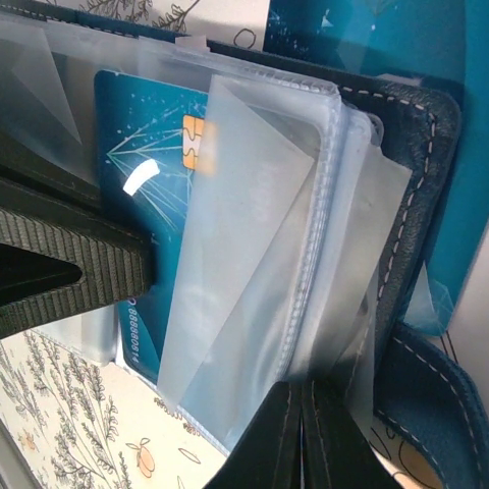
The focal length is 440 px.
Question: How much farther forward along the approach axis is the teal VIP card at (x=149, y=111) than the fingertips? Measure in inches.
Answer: 0.8 inches ahead.

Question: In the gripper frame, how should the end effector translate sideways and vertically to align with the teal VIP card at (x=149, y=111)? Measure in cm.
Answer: Move 3.3 centimeters to the left and 5.9 centimeters up.

